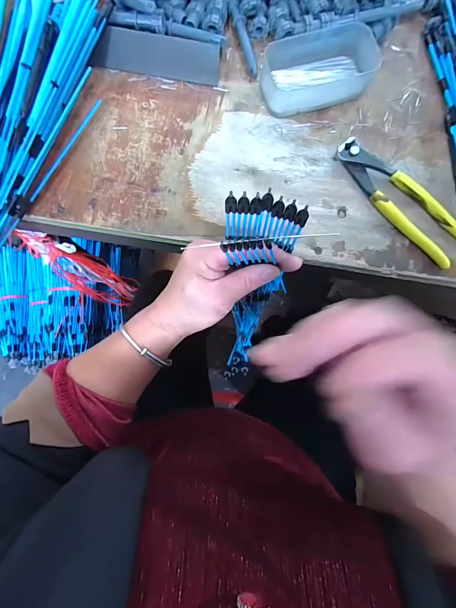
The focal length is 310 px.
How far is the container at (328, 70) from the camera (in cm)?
34.6
